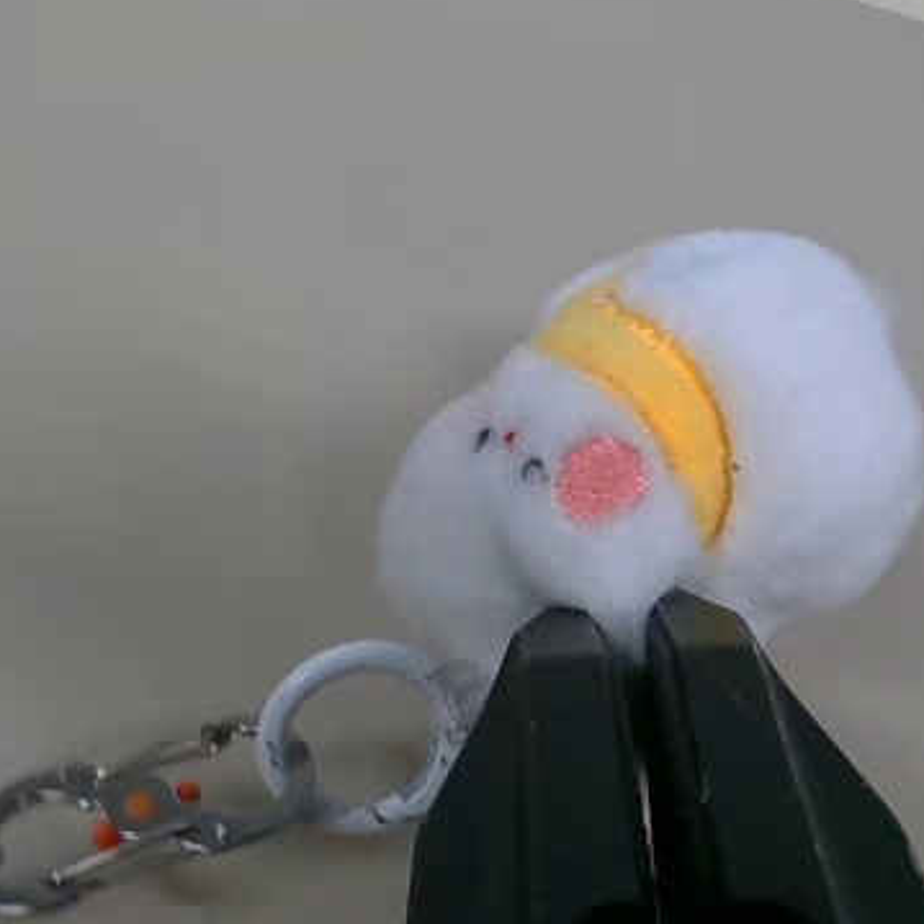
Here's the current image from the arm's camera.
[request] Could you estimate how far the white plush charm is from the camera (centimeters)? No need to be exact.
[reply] About 10 cm
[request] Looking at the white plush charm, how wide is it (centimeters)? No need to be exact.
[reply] About 6 cm
